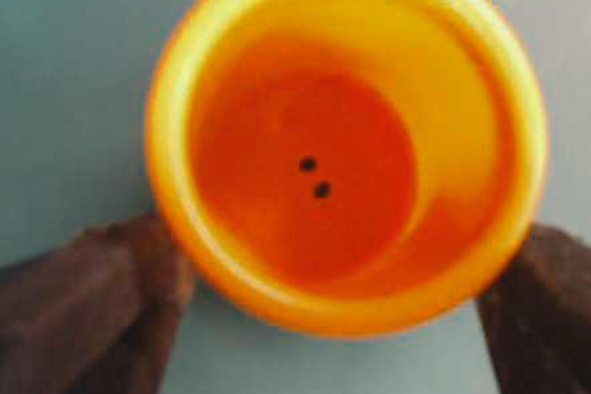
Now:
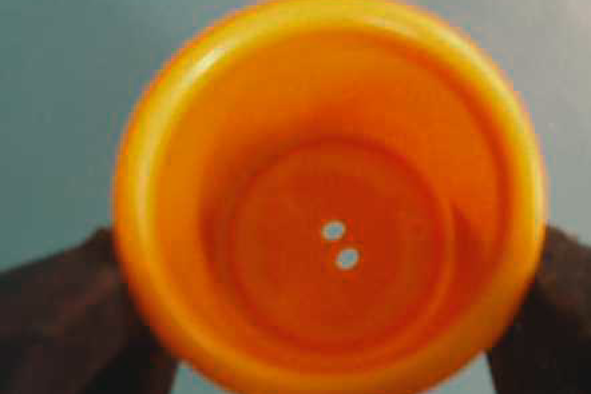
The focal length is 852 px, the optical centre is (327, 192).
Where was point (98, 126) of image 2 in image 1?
out of view
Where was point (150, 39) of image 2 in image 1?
out of view
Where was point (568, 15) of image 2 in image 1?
out of view
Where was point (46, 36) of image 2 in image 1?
out of view
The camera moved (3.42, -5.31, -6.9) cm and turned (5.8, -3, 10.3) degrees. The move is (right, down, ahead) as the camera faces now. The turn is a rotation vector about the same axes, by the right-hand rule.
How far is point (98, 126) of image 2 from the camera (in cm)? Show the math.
In image 1: out of view, so can't triangulate
Depth by eye: about 26.7 cm
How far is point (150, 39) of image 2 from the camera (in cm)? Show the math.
In image 1: out of view, so can't triangulate
Depth by eye: about 27.4 cm
